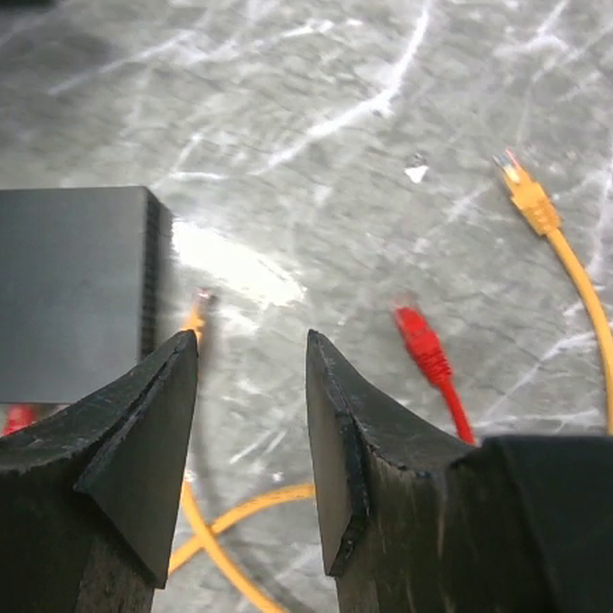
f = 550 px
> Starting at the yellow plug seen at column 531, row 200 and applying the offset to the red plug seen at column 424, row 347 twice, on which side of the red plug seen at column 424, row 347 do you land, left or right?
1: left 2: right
1
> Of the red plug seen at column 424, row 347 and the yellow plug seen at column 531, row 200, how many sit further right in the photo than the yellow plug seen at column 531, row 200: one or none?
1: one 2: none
2
